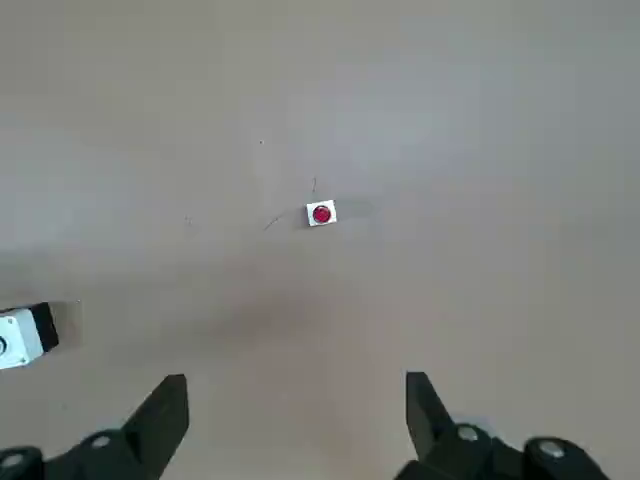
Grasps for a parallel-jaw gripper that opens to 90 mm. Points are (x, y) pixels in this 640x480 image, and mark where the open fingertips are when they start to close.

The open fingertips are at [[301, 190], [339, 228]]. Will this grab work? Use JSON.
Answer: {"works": true}

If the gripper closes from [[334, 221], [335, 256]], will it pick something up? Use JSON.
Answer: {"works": false, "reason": "finger_hits_object"}

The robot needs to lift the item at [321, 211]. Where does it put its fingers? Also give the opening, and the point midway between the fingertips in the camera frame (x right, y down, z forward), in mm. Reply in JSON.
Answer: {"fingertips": [[318, 194], [325, 229]], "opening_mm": 48, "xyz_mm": [1, -40, 528]}

